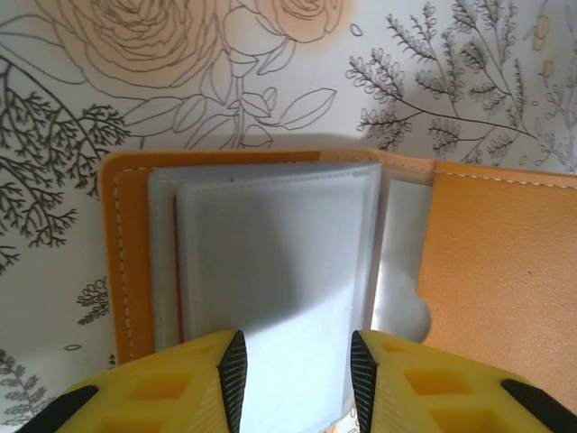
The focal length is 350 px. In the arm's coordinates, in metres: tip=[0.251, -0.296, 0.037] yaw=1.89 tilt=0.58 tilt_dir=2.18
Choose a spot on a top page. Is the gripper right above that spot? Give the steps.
Top page: at (271, 262)
Spot straight below the gripper: (278, 326)
Error right in the image ~ -0.001 m
Error up in the image ~ 0.022 m
Image right, in the arm's axes = (cos(yaw), sin(yaw)) = (cos(1.89), sin(1.89)) = (-0.314, 0.949)
Image up, in the arm's axes = (-sin(yaw), cos(yaw)) = (-0.949, -0.314)
Move = error right * image right + error up * image up = -0.001 * (-0.314, 0.949) + 0.022 * (-0.949, -0.314) = (-0.021, -0.008) m
Target = tip + move = (0.251, -0.296) + (-0.021, -0.008) = (0.230, -0.304) m
Distance to move = sqrt((-0.021)**2 + (-0.008)**2) = 0.022 m
Lined up (within 0.02 m)? 0.022 >= 0.02, so no
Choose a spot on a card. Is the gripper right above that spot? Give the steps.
Card: at (178, 302)
Spot straight below the gripper: (278, 326)
Error right in the image ~ -0.026 m
Error up in the image ~ 0.015 m
Image right, in the arm's axes = (cos(yaw), sin(yaw)) = (cos(1.89), sin(1.89)) = (-0.314, 0.949)
Image up, in the arm's axes = (-sin(yaw), cos(yaw)) = (-0.949, -0.314)
Move = error right * image right + error up * image up = -0.026 * (-0.314, 0.949) + 0.015 * (-0.949, -0.314) = (-0.006, -0.029) m
Target = tip + move = (0.251, -0.296) + (-0.006, -0.029) = (0.245, -0.325) m
Distance to move = sqrt((-0.006)**2 + (-0.029)**2) = 0.030 m
Lined up (within 0.02 m)? 0.030 >= 0.02, so no
